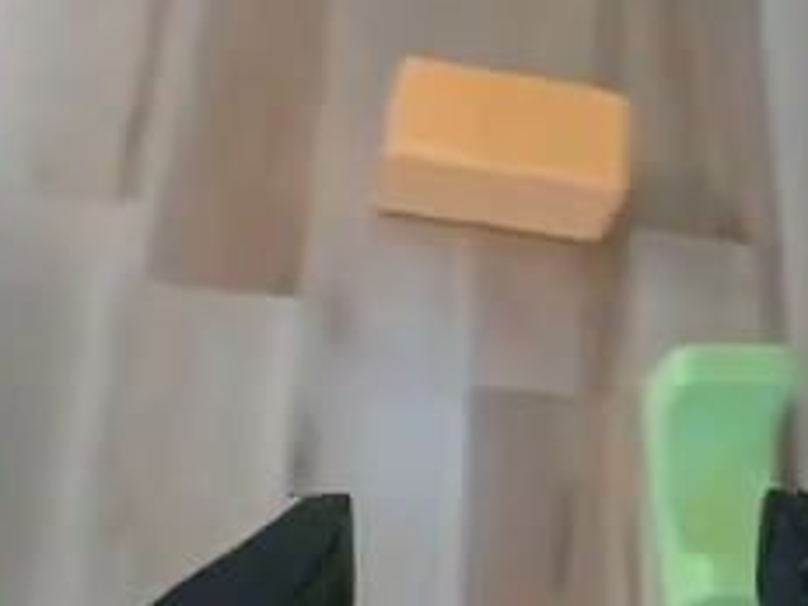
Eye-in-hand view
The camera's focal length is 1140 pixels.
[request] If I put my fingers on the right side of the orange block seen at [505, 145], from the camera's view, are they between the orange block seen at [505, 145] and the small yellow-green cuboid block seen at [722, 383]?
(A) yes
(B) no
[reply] (A)
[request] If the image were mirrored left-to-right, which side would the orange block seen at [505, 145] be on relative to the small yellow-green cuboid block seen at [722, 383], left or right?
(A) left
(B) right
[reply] (B)
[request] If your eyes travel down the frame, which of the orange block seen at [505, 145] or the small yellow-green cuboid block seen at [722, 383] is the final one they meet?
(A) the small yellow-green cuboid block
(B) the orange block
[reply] (A)
